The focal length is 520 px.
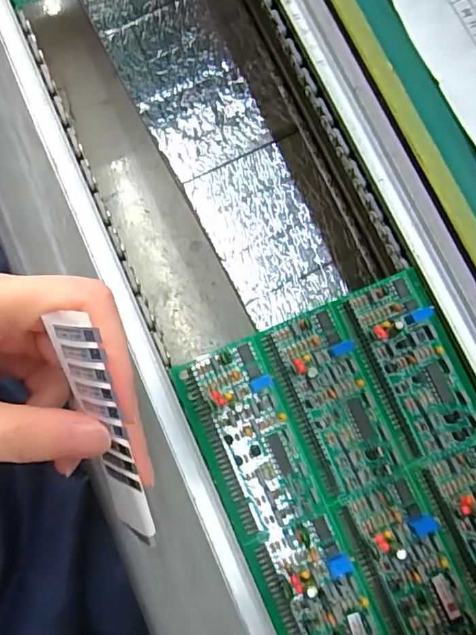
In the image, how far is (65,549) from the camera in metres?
0.343

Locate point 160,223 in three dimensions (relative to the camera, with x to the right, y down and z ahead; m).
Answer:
(-0.055, -0.067, 0.359)

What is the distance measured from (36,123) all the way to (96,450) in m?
0.165

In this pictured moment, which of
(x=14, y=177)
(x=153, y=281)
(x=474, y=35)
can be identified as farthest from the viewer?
(x=153, y=281)

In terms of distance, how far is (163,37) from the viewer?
0.370 m

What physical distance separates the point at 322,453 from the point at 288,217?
6.86 inches

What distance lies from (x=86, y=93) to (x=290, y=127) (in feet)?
0.500

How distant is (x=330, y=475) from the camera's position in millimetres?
243

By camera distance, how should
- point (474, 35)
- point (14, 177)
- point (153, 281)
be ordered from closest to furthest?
point (14, 177), point (474, 35), point (153, 281)

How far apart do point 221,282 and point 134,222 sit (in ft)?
0.243

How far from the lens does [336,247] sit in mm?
359

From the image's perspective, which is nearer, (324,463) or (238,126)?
(324,463)

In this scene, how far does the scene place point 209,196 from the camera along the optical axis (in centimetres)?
35.6

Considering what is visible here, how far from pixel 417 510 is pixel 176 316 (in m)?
0.185

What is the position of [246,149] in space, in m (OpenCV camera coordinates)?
(0.005, -0.119, 0.362)

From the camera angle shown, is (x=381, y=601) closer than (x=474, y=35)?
Yes

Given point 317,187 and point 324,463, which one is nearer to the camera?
point 324,463

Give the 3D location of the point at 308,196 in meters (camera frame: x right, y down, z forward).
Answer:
(0.048, -0.085, 0.362)

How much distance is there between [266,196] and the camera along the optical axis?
35.9cm

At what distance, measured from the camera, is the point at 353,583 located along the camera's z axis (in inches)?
9.26

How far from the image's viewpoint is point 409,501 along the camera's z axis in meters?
0.242

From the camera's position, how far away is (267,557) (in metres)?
0.234

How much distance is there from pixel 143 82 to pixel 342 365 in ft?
0.830
